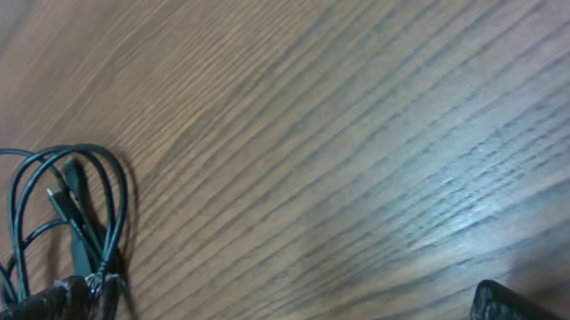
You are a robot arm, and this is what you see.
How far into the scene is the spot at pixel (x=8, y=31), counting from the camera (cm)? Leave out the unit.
40.1

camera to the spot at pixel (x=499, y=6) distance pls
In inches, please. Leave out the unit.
5.8

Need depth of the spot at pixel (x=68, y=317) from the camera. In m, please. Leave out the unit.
0.085

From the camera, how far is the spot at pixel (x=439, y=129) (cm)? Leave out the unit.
15.2

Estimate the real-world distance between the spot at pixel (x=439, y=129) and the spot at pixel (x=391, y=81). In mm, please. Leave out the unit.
30

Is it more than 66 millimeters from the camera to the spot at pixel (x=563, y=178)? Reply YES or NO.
YES.

